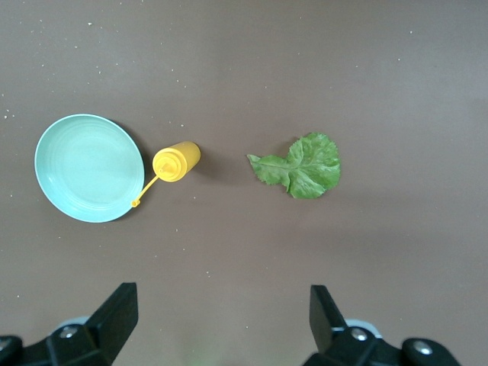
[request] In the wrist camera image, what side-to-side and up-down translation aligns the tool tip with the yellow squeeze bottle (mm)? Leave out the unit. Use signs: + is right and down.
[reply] (-81, -64)
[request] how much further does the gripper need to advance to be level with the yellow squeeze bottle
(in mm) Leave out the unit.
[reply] 242
